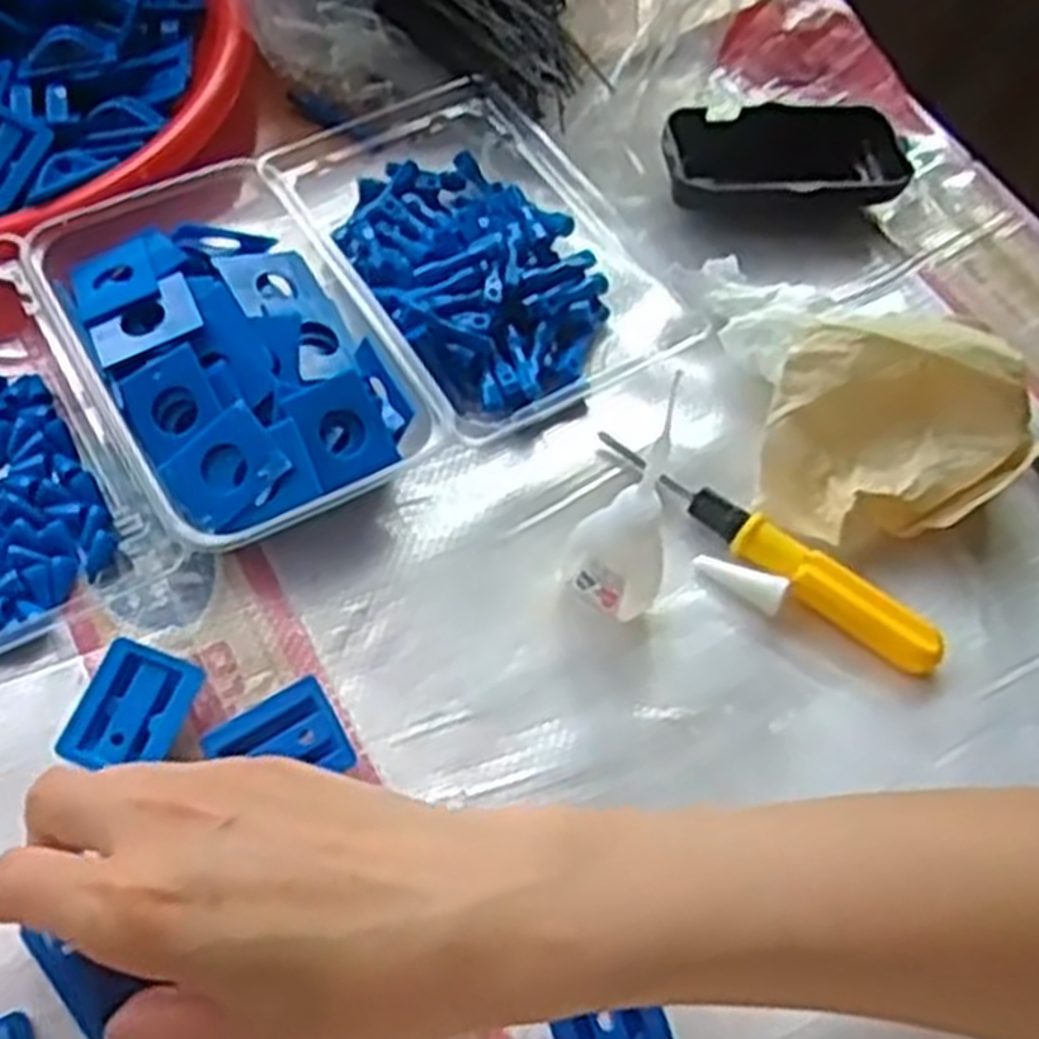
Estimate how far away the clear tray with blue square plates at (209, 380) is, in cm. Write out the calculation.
Edges: (134, 193), (315, 515)
Actual span across the view: about 14.3 cm
Apparent span = sqrt((315 - 134)^2 + (515 - 193)^2) = 369 px
Focal length: about 1210 px
Depth = focal length * actual span / apparent span = 1210 * 14.3 / 369 = 46.9 cm
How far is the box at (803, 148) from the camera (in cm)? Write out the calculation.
Edges: (662, 153), (907, 154)
Actual span across the view: about 11.2 cm
Apparent span = sqrt((907 - 662)^2 + (154 - 153)^2) = 245 px
Depth = focal length * actual span / apparent span = 1210 * 11.2 / 245 = 55.3 cm
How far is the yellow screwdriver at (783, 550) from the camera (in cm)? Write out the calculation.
Edges: (598, 435), (940, 663)
Actual span across the view: about 15.3 cm
Apparent span = sqrt((940 - 598)^2 + (663 - 435)^2) = 411 px
Depth = focal length * actual span / apparent span = 1210 * 15.3 / 411 = 45.0 cm
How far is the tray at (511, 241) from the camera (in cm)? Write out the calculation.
Edges: (374, 113), (587, 396)
Actual span across the view: about 15.1 cm
Apparent span = sqrt((587 - 374)^2 + (396 - 113)^2) = 354 px
Depth = focal length * actual span / apparent span = 1210 * 15.1 / 354 = 51.6 cm
